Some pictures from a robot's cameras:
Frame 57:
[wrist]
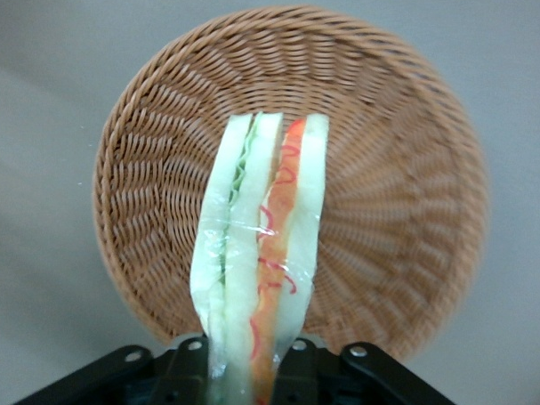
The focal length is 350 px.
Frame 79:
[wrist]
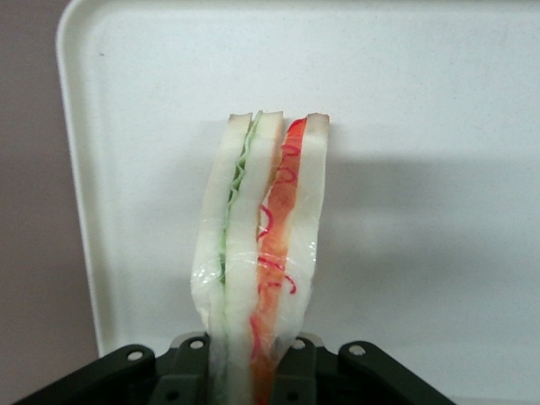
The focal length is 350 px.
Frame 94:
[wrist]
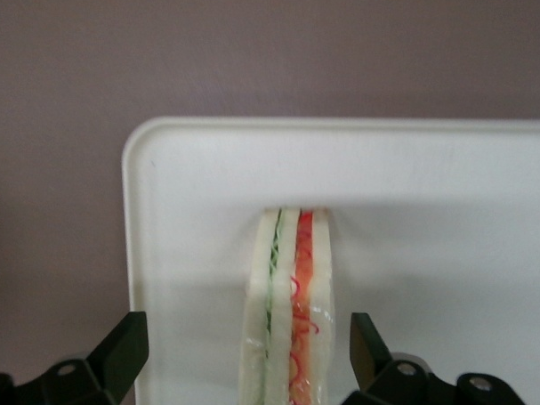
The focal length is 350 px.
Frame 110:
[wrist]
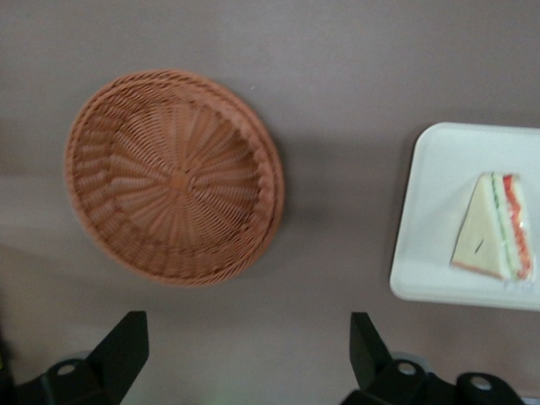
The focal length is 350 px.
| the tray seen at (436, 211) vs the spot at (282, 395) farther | The spot at (282, 395). |
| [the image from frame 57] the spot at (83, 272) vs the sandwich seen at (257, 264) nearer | The sandwich seen at (257, 264). |
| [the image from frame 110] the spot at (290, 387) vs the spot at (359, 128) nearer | The spot at (359, 128). |
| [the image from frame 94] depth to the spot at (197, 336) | 27.0 centimetres. |
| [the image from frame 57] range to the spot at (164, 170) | 30.4 centimetres. |
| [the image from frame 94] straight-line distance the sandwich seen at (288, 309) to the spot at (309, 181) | 10.0 centimetres. |
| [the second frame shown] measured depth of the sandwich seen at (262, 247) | 12.9 centimetres. |
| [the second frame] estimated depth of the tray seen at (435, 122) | 18.8 centimetres. |
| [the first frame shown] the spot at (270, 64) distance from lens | 26.7 centimetres. |
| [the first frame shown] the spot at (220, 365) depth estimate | 11.6 centimetres. |
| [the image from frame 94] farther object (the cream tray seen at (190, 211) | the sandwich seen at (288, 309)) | The cream tray. |
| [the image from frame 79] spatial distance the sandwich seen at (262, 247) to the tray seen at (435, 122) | 12.7 centimetres. |
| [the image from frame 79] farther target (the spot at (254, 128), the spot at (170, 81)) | The spot at (170, 81). |
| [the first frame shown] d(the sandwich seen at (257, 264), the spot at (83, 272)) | 29.3 centimetres. |
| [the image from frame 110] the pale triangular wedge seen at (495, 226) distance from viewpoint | 45.2 centimetres. |
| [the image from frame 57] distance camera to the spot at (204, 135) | 29.4 centimetres. |
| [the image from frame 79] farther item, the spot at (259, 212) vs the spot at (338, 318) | The spot at (338, 318). |
